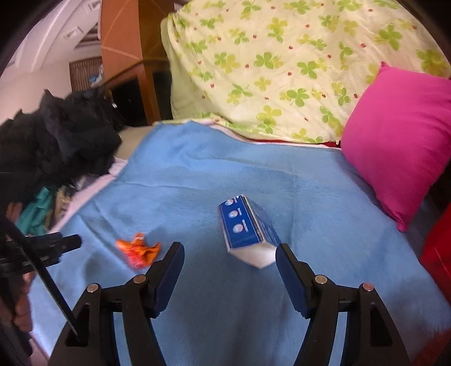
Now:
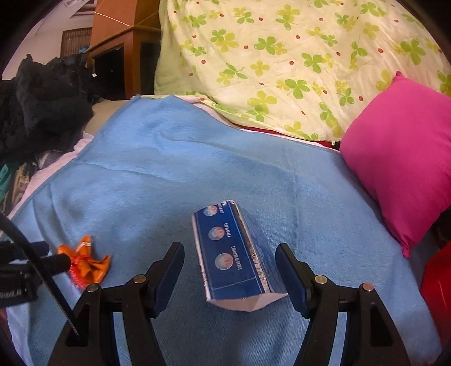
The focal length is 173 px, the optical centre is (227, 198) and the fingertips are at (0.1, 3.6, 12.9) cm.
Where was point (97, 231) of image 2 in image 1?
[147, 229]
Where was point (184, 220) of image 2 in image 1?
[213, 214]
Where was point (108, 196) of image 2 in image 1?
[152, 205]
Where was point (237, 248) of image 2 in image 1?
[245, 220]
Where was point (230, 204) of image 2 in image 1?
[241, 197]
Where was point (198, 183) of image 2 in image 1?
[221, 189]
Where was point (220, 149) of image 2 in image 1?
[236, 162]
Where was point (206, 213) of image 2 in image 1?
[226, 204]
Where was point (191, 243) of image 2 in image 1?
[218, 225]
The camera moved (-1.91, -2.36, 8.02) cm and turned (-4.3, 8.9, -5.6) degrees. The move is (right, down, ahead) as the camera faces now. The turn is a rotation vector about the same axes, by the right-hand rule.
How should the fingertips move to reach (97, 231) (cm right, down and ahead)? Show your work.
Match in image 1: (147, 229)
Lens distortion: too large to triangulate
Depth by eye: about 17.0 cm
Right of the camera: about -16.4 cm
Down from the camera: about 4.2 cm
From the fingertips = (right, down, depth) - fingertips = (-16.4, 4.2, 17.0) - (0.1, 3.6, 12.9) = (-16.5, 0.6, 4.1) cm
Between the fingers? no
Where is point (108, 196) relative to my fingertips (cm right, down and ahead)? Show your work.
Match in image 1: (152, 205)
Lens distortion: significant, but it mostly cancels in the depth
Corrected for the turn = (152, 205) rotated by (4.3, -8.9, 5.6) degrees = (118, 183)
Disparity in y = 183 - 196 = -13 px
Pixels from centre = 183 - 198 = -15 px
Depth = (focal length * move down - pixels from centre * move ahead) / disparity = (173 * (-2.36) - (-15) * 8.02) / (-13) = (-408.28 - (-120.3)) / (-13) = -287.98 / (-13) = 22.2 cm
Right of the camera: about -18.4 cm
Down from the camera: about -0.3 cm
From the fingertips = (right, down, depth) - fingertips = (-18.4, -0.3, 22.2) - (0.1, 3.6, 12.9) = (-18.5, -3.9, 9.3) cm
Between the fingers? no
